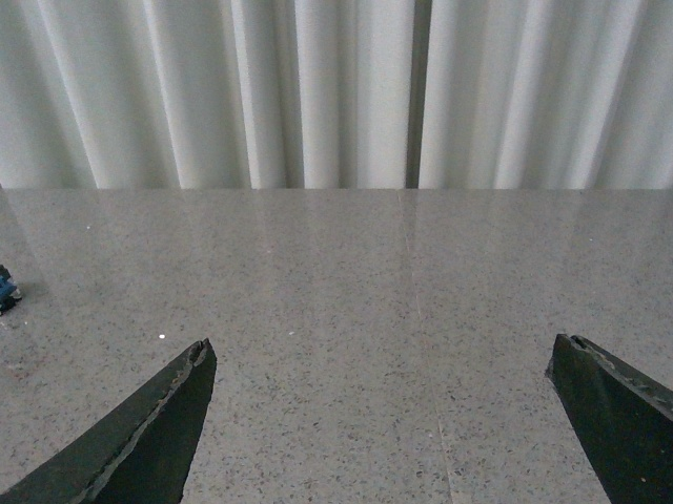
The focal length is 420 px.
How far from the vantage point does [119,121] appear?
61.3 cm

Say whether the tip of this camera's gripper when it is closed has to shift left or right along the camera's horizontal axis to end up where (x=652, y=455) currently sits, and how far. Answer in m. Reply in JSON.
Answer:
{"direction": "right", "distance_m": 0.047}

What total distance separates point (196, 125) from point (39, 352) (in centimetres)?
38.9

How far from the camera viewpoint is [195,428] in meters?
0.089

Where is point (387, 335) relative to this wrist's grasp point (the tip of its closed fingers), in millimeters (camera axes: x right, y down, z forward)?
(34, 42, 243)

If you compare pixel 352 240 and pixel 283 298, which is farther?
pixel 352 240

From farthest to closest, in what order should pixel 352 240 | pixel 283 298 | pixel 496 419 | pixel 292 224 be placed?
pixel 292 224 → pixel 352 240 → pixel 283 298 → pixel 496 419

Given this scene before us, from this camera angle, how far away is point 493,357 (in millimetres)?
320

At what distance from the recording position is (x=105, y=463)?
6.2cm

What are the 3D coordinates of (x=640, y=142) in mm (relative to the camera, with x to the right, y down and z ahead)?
(450, -170, 613)

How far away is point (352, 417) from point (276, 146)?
1.491 ft

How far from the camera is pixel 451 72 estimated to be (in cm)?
55.4

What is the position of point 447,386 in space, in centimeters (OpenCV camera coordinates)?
(7.8, 9.2, 29.5)

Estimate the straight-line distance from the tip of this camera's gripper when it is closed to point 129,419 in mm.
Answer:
53

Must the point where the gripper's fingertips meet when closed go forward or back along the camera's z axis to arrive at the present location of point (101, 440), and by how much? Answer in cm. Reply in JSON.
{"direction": "back", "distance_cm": 3.4}

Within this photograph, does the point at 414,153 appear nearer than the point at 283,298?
No

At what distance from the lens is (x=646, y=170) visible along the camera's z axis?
62.9cm

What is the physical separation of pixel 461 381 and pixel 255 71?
1.543 feet

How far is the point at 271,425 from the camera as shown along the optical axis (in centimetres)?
27.1

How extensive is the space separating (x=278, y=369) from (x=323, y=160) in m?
0.383

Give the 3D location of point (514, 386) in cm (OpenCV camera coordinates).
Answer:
(12.6, 9.2, 29.5)

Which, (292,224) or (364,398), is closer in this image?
(364,398)

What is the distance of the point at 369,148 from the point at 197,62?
26.8cm

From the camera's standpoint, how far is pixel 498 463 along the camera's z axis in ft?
0.803

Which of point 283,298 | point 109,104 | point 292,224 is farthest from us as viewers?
point 109,104

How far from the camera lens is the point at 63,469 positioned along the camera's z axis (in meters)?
0.061

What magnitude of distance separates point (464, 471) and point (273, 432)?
0.118 metres
